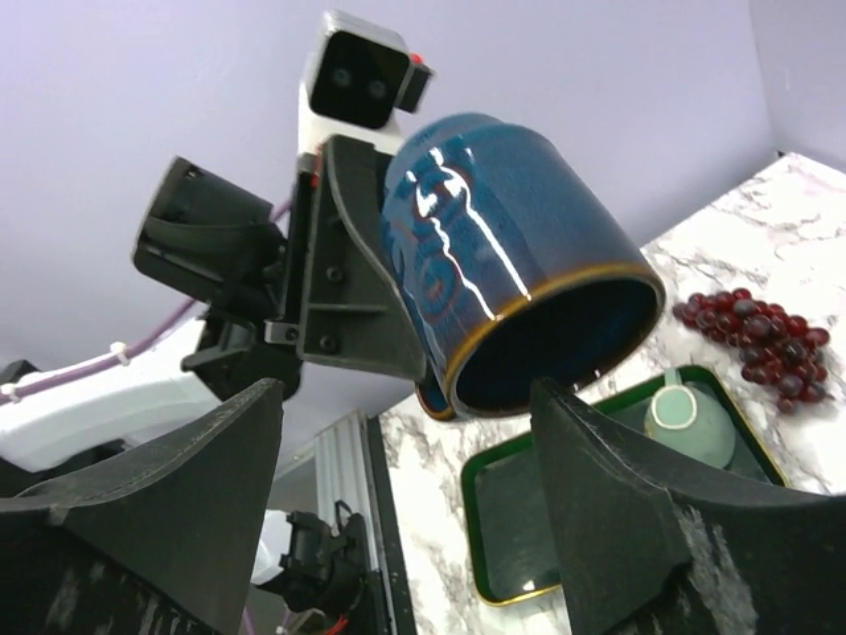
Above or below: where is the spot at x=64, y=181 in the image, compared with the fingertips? Above.
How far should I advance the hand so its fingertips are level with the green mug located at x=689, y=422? 154 millimetres.
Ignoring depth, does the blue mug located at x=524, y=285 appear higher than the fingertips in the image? Yes.
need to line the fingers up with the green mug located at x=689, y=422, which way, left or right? Right.
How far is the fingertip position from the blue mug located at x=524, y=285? 52 millimetres.
